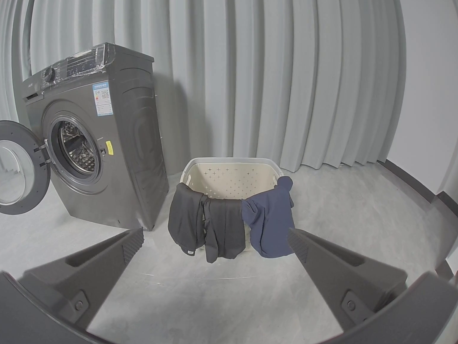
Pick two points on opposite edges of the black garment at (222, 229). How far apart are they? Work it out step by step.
Real span ~ 12.5 cm
Edges: (206, 230), (244, 229)
Apparent span = sqrt((244 - 206)**2 + (230 - 229)**2) = 38 px
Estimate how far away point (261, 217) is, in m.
0.46
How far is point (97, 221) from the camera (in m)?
0.70
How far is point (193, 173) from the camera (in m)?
0.68
